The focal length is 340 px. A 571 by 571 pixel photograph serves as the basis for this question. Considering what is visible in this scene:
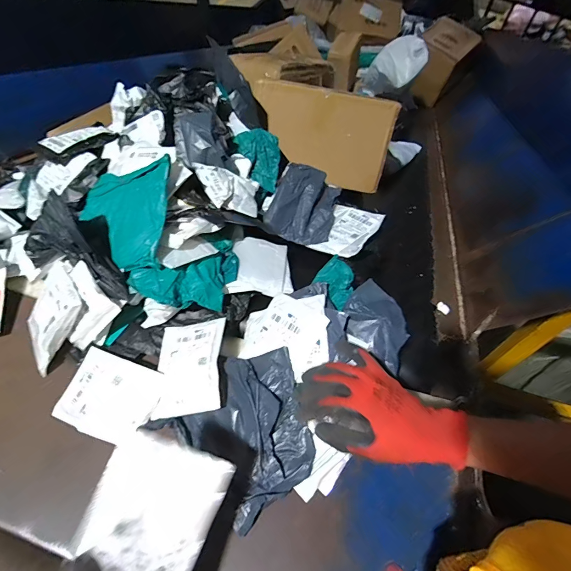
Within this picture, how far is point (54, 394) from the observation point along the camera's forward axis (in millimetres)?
526

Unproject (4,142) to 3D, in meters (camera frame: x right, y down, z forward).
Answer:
(-0.896, -0.457, 1.084)

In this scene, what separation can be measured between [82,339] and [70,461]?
0.174 m

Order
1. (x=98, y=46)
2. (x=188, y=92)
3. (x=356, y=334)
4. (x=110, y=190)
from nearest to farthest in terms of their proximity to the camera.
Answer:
(x=356, y=334) → (x=110, y=190) → (x=188, y=92) → (x=98, y=46)

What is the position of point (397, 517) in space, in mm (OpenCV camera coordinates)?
(143, 295, 433)

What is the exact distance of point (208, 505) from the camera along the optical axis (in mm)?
339

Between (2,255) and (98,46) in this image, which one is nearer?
(2,255)

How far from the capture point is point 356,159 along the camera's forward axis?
884mm

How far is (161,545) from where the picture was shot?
1.059 feet

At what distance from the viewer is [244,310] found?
0.595 meters

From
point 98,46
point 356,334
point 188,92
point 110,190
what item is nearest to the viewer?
point 356,334

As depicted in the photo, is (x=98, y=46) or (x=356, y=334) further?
(x=98, y=46)

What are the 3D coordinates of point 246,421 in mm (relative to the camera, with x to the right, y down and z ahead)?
(-53, 183, 457)

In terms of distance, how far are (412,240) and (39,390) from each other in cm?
80.2

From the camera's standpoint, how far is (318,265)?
27.18 inches

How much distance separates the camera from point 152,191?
555 millimetres

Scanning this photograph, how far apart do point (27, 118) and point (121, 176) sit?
34.85 inches

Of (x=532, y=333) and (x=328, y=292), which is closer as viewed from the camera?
(x=328, y=292)

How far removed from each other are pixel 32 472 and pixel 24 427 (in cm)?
6.9

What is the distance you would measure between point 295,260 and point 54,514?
0.535 meters

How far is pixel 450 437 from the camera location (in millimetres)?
337

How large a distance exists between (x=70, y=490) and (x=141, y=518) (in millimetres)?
202

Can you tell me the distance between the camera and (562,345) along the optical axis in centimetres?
134.6
